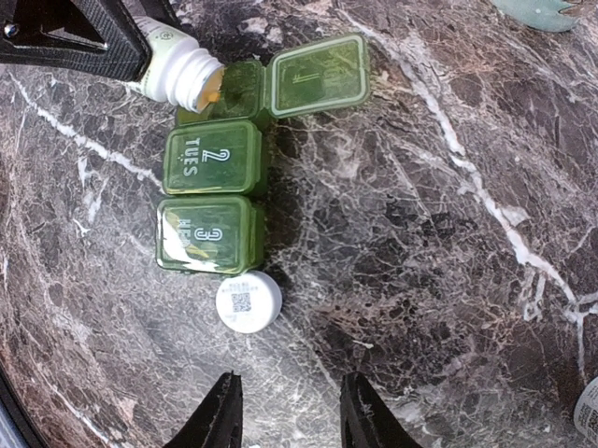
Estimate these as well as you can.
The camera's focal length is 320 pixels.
If a tape measure were stretched from the lid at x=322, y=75 to the white pill bottle at x=183, y=75, which way would it unroll in the image, left or right?
left
Suppose a calibration error shifted a marker from the white pill bottle at x=183, y=75 to the lid. In which direction is the shift, right or left?
right
A scanner reads this picture one horizontal line at a time, beginning with the bottom line. Which of the lid or the white cap at x=248, y=298 does it reach first?
the white cap
If the image is revealed gradually from the bottom up, which of the white cap at x=248, y=298 or the lid appears first?
the white cap
Would the green pill organizer at x=208, y=233 appear on the right or left if this photo were shown mirrored?
right
